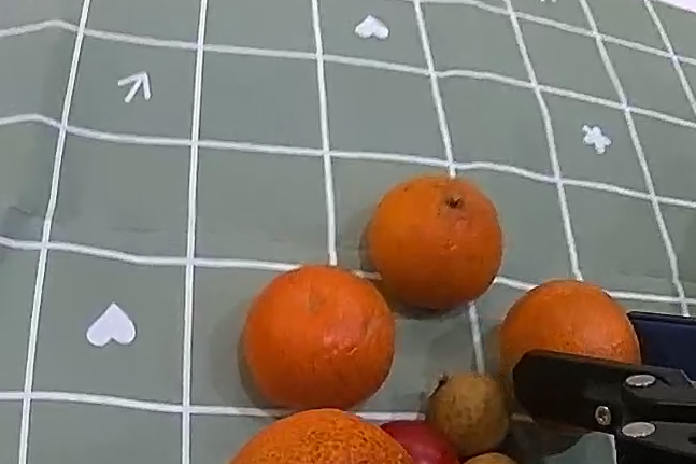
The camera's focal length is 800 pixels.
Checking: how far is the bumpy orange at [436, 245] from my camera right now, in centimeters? 24.5 centimeters.
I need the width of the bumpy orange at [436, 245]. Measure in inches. 1.7 inches.
